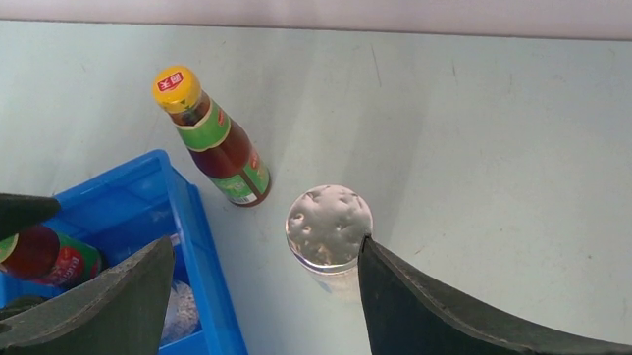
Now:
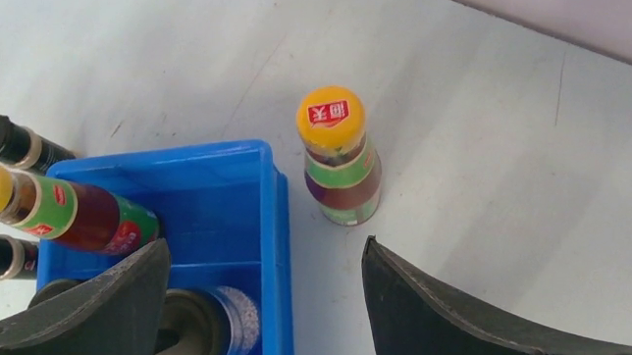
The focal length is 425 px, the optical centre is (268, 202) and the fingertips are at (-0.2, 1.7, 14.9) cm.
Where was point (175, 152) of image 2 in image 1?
[94, 180]
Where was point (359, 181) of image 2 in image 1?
[222, 140]
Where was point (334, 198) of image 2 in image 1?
[215, 166]
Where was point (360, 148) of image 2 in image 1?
[206, 104]
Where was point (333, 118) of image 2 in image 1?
[174, 83]
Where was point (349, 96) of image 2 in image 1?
[183, 68]
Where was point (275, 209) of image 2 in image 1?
[189, 208]
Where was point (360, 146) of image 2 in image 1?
[205, 102]
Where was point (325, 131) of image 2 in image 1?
[170, 92]
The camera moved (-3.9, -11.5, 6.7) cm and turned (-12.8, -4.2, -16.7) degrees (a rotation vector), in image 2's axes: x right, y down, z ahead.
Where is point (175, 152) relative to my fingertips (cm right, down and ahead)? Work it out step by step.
In image 1: (94, 180)
Lens distortion: small
Corrected for the turn = (94, 180) rotated by (12.8, 4.2, 16.7) degrees = (149, 39)
Disparity in y = 39 - 152 = -113 px
Pixels from centre = 39 - 202 = -163 px
Depth = (focal length * move down - pixels from centre * move ahead) / disparity = (425 * (-11.5) - (-163) * 6.7) / (-113) = (-4887.5 - (-1092.1)) / (-113) = -3795.4 / (-113) = 33.6 cm
Right of the camera = (x - centre x) * depth / focal length = (175 - 268) * 33.6 / 425 = -7.4 cm
Down from the camera = (y - centre y) * depth / focal length = (152 - 202) * 33.6 / 425 = -4.0 cm
From the fingertips = (right, down, depth) - fingertips = (-7.4, -4.0, 33.6) - (-0.2, 1.7, 14.9) = (-7.2, -5.7, 18.7) cm
Between the fingers? no
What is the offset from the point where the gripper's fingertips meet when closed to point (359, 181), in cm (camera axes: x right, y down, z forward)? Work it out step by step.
In image 1: (222, 140)
Lens distortion: small
Corrected for the turn = (222, 140) rotated by (12.8, 4.2, 16.7) degrees = (286, 33)
Disparity in y = 33 - 181 = -148 px
Pixels from centre = 33 - 202 = -169 px
Depth = (focal length * move down - pixels from centre * move ahead) / disparity = (425 * (-11.5) - (-169) * 6.7) / (-148) = (-4887.5 - (-1132.3)) / (-148) = -3755.2 / (-148) = 25.4 cm
Right of the camera = (x - centre x) * depth / focal length = (359 - 268) * 25.4 / 425 = 5.4 cm
Down from the camera = (y - centre y) * depth / focal length = (181 - 202) * 25.4 / 425 = -1.3 cm
From the fingertips = (right, down, depth) - fingertips = (5.4, -1.3, 25.4) - (-0.2, 1.7, 14.9) = (5.6, -3.0, 10.5) cm
Between the fingers? no
